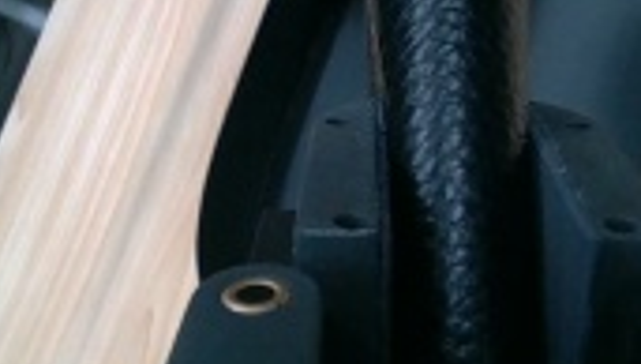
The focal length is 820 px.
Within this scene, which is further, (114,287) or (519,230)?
(114,287)

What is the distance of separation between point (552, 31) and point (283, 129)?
109 millimetres

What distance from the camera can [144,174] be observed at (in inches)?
14.69

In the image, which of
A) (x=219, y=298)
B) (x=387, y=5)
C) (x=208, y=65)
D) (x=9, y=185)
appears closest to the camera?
(x=219, y=298)

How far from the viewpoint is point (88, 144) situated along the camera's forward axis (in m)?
0.408

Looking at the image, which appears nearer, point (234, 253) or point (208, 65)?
point (234, 253)

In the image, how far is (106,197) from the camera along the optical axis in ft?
1.268

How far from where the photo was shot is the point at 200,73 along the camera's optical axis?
0.366 meters

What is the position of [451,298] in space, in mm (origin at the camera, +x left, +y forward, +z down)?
(-15, 92, 13)

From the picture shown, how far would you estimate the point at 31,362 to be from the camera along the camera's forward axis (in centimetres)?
39.2

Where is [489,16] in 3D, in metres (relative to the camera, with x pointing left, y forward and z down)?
(-0.020, 0.097, -0.020)

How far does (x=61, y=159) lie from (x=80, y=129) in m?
0.018

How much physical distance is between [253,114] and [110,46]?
0.146 meters

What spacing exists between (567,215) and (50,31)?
0.422 metres

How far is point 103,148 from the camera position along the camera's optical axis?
0.399 m

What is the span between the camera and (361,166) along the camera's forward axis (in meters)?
0.092

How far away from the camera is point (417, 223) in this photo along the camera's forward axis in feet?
0.309

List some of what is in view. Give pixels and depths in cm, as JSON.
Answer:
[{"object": "black rod", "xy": [440, 50], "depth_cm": 9.6}]
